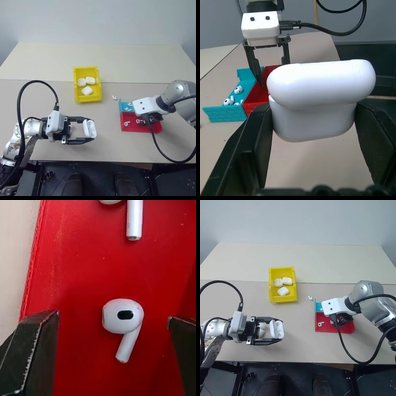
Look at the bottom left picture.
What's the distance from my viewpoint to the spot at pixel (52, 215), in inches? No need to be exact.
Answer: approx. 5 inches
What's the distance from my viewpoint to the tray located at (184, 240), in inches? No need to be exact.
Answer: approx. 5 inches
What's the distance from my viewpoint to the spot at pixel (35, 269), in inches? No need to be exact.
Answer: approx. 5 inches
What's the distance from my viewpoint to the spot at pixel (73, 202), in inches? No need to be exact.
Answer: approx. 4 inches
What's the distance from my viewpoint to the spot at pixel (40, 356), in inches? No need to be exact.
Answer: approx. 3 inches
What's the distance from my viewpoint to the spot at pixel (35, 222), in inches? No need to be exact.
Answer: approx. 5 inches
